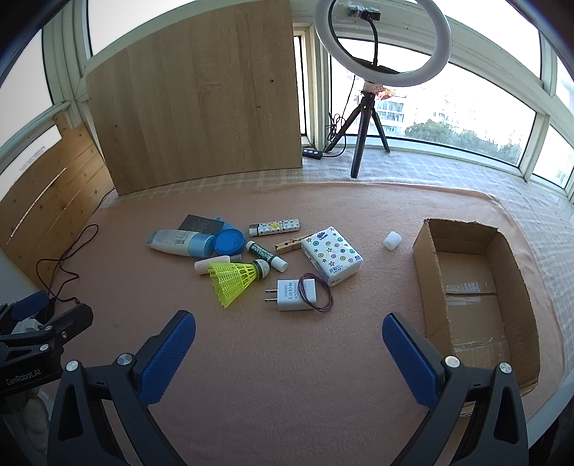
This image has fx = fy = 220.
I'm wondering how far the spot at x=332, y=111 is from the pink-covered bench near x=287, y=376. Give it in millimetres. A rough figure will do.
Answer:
539
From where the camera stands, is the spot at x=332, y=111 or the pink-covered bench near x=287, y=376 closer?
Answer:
pink-covered bench near x=287, y=376
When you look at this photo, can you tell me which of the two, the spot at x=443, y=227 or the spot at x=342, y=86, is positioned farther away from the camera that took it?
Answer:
spot at x=342, y=86
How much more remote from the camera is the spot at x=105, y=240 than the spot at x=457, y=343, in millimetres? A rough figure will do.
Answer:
187
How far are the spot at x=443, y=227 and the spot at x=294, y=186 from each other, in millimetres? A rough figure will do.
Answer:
285
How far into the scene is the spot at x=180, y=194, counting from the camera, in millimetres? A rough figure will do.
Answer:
458
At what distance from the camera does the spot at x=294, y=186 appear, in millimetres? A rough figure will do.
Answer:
427
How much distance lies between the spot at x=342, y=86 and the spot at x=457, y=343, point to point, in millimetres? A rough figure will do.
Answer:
571
